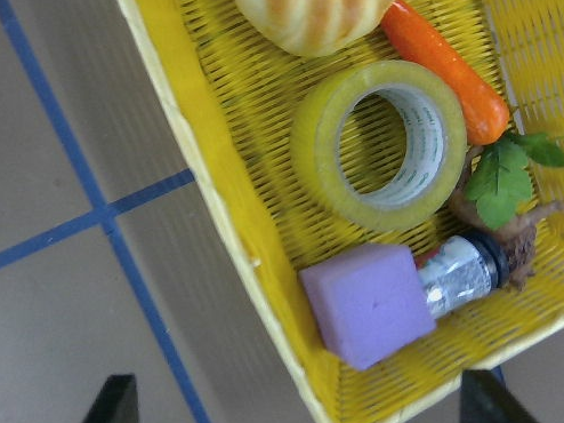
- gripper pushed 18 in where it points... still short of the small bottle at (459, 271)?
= no
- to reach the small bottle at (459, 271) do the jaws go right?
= yes
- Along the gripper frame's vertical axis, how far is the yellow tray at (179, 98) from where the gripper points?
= up by 3.7 in
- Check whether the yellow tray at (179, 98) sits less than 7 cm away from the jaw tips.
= no
